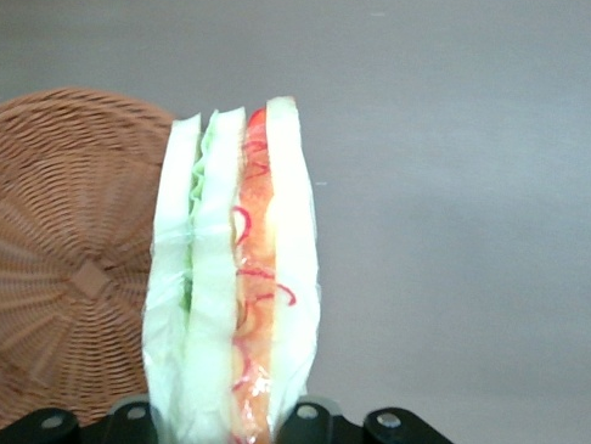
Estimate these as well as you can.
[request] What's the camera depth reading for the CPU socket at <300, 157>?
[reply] no CPU socket visible
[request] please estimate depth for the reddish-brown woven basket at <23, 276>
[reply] 38 centimetres
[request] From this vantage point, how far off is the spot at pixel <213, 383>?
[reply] 11 centimetres
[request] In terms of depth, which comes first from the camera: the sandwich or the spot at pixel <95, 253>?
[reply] the sandwich
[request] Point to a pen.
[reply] not found
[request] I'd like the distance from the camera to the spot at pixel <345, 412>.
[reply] 40 centimetres
